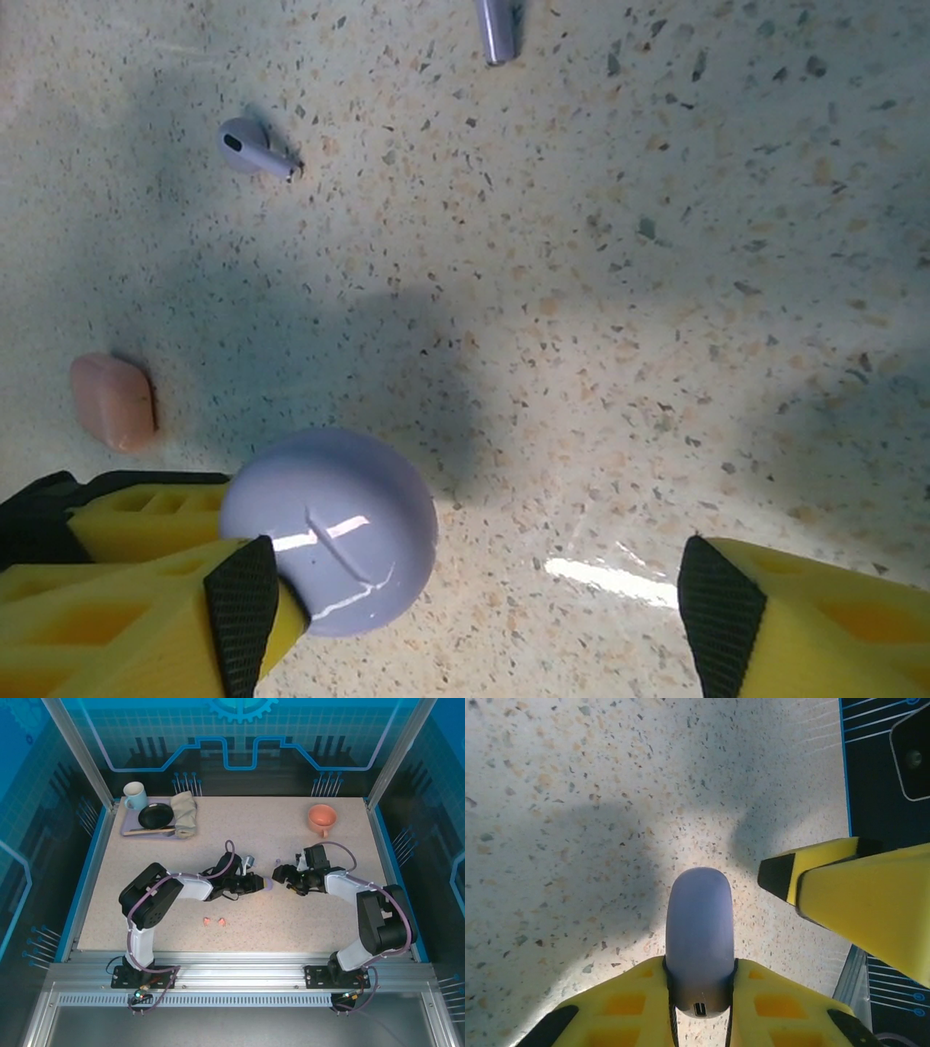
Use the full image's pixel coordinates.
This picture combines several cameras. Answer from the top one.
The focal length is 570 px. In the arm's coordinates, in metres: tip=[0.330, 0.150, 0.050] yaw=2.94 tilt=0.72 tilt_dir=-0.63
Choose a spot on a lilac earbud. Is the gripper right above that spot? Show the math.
Lilac earbud: pixel (256, 146)
Going straight down, the gripper lands at: (595, 483)
Error right in the image ≈ -0.105 m
Error up in the image ≈ 0.083 m
Image right, in the arm's axes = (cos(yaw), sin(yaw)) = (cos(2.94), sin(2.94)) = (-0.980, 0.200)
Image up, in the arm's axes = (-sin(yaw), cos(yaw)) = (-0.200, -0.980)
Move = error right * image right + error up * image up = -0.105 * (-0.980, 0.200) + 0.083 * (-0.200, -0.980) = (0.086, -0.102) m
New position = tip + move = (0.330, 0.150) + (0.086, -0.102) = (0.416, 0.048) m
Length of the move = sqrt(0.086^2 + (-0.102)^2) = 0.133 m
Lined up (within 0.02 m)? 0.133 >= 0.02, so no
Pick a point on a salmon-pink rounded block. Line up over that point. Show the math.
Salmon-pink rounded block: pixel (114, 400)
Going straight down, the gripper lands at: (595, 483)
Error right in the image ≈ -0.231 m
Error up in the image ≈ -0.014 m, after correcting for the viewing angle (in raw pixels, the point is above the landing spot)
Image right, in the arm's axes = (cos(yaw), sin(yaw)) = (cos(2.94), sin(2.94)) = (-0.980, 0.200)
Image up, in the arm's axes = (-sin(yaw), cos(yaw)) = (-0.200, -0.980)
Move = error right * image right + error up * image up = -0.231 * (-0.980, 0.200) + (-0.014) * (-0.200, -0.980) = (0.229, -0.032) m
New position = tip + move = (0.330, 0.150) + (0.229, -0.032) = (0.559, 0.118) m
Length of the move = sqrt(0.229^2 + (-0.032)^2) = 0.231 m
Lined up before the move (within 0.02 m)? 0.231 >= 0.02, so no
